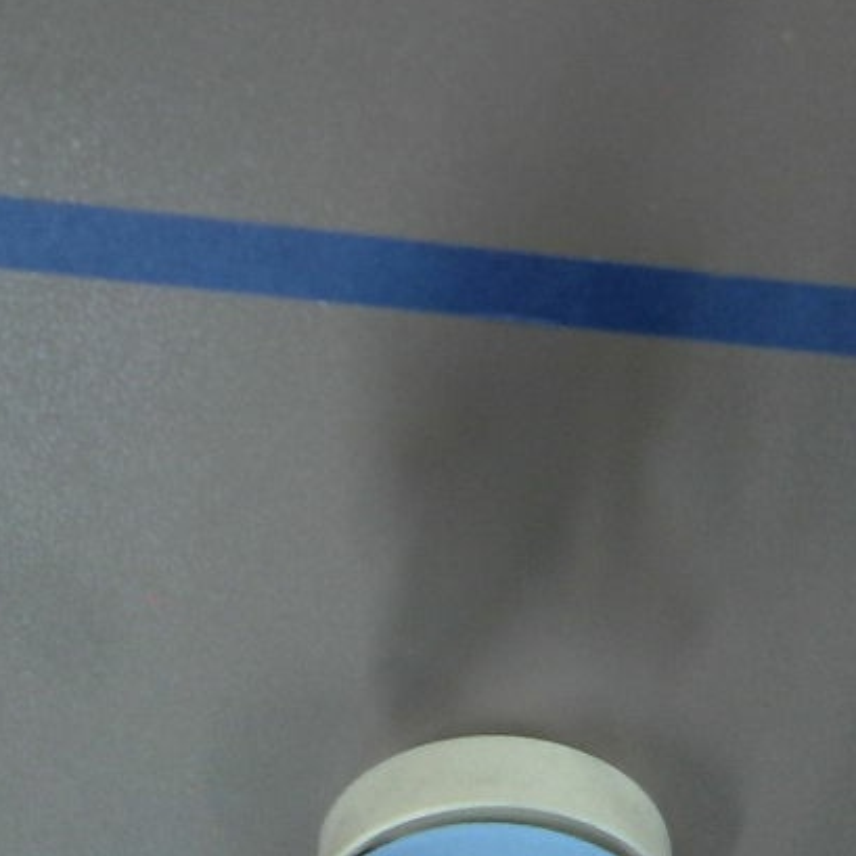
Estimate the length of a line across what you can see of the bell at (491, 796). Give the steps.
Real size ≈ 5.6 cm
Endpoints: (338, 796), (649, 796)
Size in pixels = 649 - 338 = 311 px
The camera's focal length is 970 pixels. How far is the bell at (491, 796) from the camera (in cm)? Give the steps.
Distance = focal length * real size / size in pixels = 970 * 5.6 / 311 = 17.5 cm
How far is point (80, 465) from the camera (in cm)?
14.7
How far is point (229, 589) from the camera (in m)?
0.157
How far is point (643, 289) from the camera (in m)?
0.133
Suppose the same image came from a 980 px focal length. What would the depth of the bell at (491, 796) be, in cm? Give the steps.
Distance = focal length * real size / size in pixels = 980 * 5.6 / 311 = 17.6 cm
